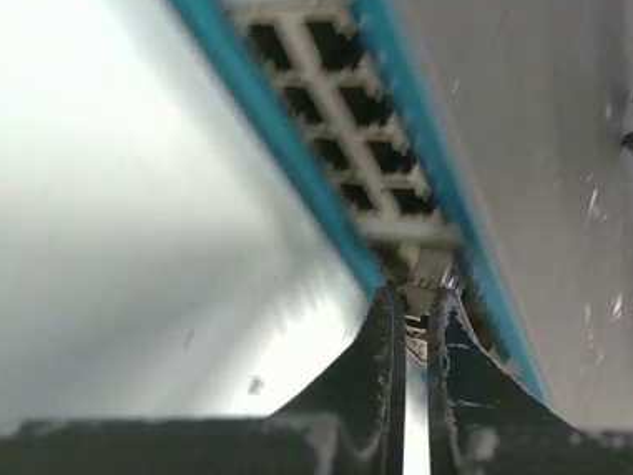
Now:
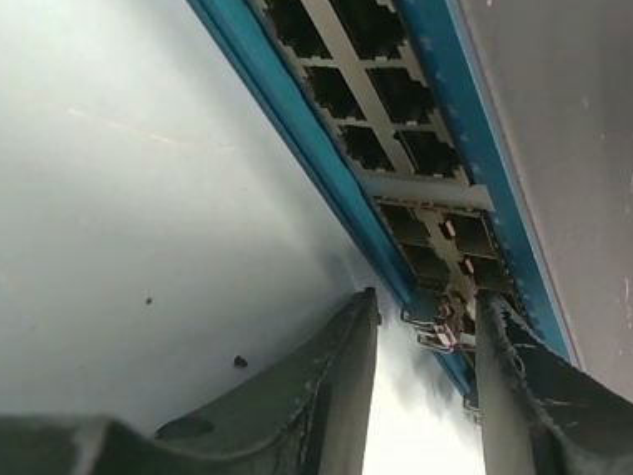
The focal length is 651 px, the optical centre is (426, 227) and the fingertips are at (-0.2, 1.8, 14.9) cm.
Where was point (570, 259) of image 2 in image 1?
[533, 287]
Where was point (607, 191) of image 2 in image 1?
[566, 228]
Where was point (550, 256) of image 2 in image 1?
[514, 284]
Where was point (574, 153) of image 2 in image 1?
[532, 196]
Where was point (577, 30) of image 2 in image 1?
[528, 95]
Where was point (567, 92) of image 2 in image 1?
[524, 148]
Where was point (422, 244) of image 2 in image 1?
[407, 276]
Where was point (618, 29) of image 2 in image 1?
[566, 88]
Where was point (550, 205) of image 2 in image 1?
[513, 240]
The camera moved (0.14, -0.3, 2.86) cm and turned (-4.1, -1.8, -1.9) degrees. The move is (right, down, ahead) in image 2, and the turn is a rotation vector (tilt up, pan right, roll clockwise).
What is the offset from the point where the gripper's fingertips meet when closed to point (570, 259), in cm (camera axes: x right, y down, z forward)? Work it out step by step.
Match in image 1: (533, 287)
Lens distortion: small
Corrected for the turn = (533, 287) rotated by (4.1, 1.8, 1.9) degrees = (552, 244)
Parallax in x = 552 - 570 = -18 px
Pixels from centre = 552 - 426 = 126 px
Depth = (focal length × move right - pixels from centre × move ahead) / parallax = (651 × 0.14 - 126 × 2.86) / (-18) = (91.14 - 360.36) / (-18) = -269.22 / (-18) = 15.0 cm
Right of the camera = (x - centre x) × depth / focal length = (570 - 426) × 15.0 / 651 = 3.3 cm
Down from the camera = (y - centre y) × depth / focal length = (259 - 227) × 15.0 / 651 = 0.7 cm
Offset = (right, down, depth) - fingertips = (3.3, 0.7, 15.0) - (-0.2, 1.8, 14.9) = (3.5, -1.1, 0.1) cm
Is that point where the fingertips would close? maybe
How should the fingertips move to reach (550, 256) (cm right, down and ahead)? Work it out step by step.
Match in image 1: (514, 284)
Lens distortion: small
Corrected for the turn = (514, 284) rotated by (4.1, 1.8, 1.9) degrees = (533, 241)
Parallax in x = 533 - 550 = -17 px
Pixels from centre = 533 - 426 = 107 px
Depth = (focal length × move right - pixels from centre × move ahead) / parallax = (651 × 0.14 - 107 × 2.86) / (-17) = (91.14 - 306.02) / (-17) = -214.88 / (-17) = 12.6 cm
Right of the camera = (x - centre x) × depth / focal length = (550 - 426) × 12.6 / 651 = 2.4 cm
Down from the camera = (y - centre y) × depth / focal length = (256 - 227) × 12.6 / 651 = 0.6 cm
Offset = (right, down, depth) - fingertips = (2.4, 0.6, 12.6) - (-0.2, 1.8, 14.9) = (2.6, -1.2, -2.3) cm
Is that point where the fingertips would close? no
